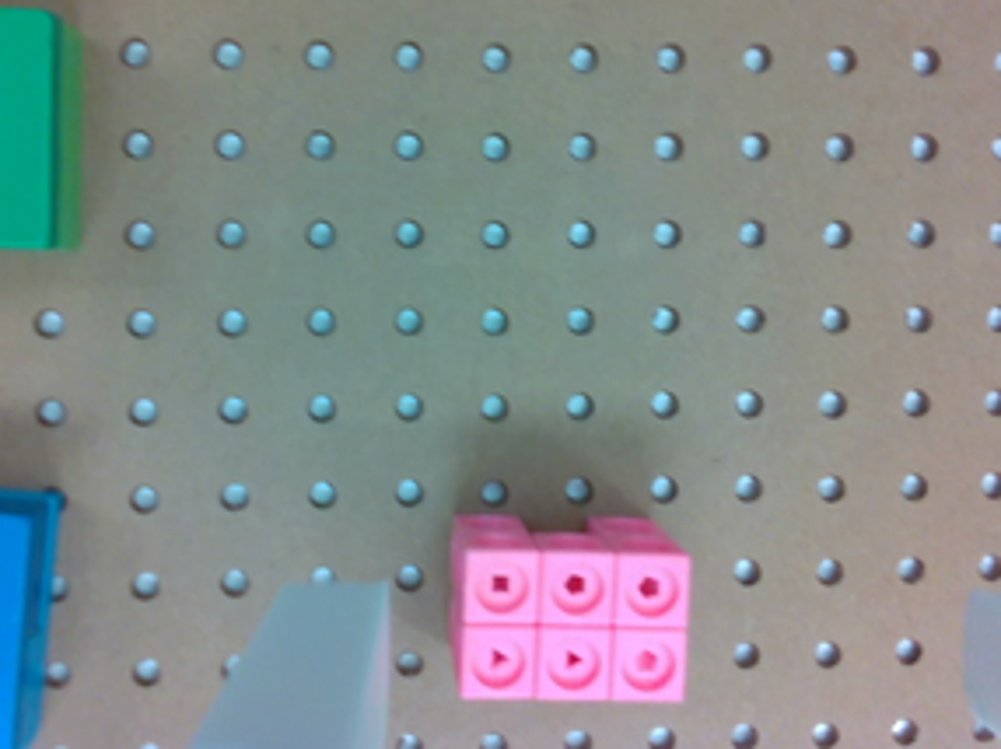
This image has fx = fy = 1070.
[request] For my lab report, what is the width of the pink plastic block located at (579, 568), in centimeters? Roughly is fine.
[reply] 2 cm
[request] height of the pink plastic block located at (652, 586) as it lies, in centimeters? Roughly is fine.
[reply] 4 cm
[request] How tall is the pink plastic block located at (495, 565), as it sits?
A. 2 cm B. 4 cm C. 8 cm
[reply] B
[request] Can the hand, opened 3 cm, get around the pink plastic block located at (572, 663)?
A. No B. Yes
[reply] B
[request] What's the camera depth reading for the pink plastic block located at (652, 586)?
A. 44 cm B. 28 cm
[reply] B
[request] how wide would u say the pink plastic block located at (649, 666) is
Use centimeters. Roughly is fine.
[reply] 2 cm
